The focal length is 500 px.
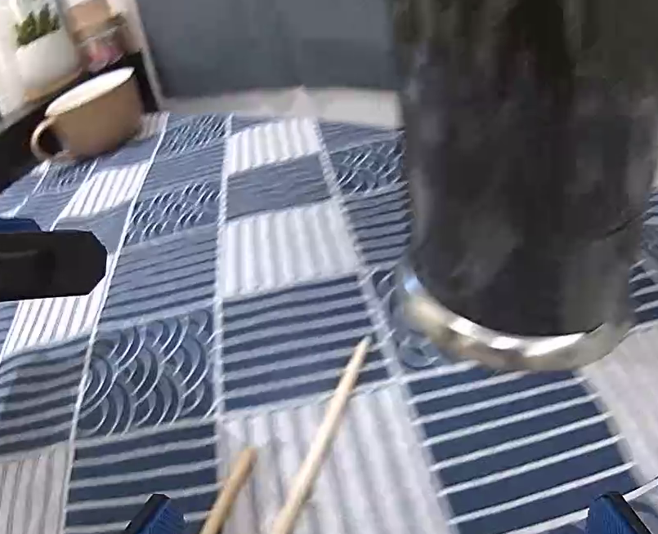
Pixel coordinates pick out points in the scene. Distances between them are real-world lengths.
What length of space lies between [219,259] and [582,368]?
20.2 centimetres

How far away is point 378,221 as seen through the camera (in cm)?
29.4

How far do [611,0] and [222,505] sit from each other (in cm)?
20.5

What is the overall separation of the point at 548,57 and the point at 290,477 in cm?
16.3

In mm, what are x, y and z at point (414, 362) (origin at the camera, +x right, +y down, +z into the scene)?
(36, 40, 205)

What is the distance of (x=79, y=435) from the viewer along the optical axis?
0.661ft

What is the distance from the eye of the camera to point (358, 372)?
20.5 cm

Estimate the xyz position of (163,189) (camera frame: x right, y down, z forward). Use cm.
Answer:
(-12.9, -6.4, 38.1)

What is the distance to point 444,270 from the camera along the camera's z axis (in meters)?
0.198

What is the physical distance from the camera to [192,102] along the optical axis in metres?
0.609

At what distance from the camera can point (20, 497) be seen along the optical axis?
0.178 meters

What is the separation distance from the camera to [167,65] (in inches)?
23.41

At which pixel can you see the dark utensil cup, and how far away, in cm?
(532, 141), 14.4 cm

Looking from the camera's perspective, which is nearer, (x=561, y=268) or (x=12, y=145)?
(x=561, y=268)

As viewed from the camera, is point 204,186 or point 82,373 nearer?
point 82,373

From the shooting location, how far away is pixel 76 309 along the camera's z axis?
278mm

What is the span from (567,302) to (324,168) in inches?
8.67

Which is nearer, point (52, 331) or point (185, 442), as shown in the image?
point (185, 442)
